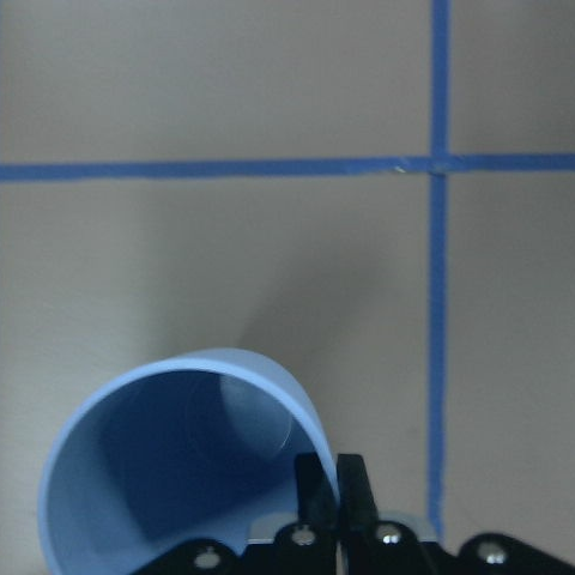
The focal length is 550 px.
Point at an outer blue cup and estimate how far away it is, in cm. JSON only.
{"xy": [180, 452], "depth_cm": 23.1}
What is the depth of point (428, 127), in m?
0.281
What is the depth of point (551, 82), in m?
0.283
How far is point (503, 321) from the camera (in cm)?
28.4
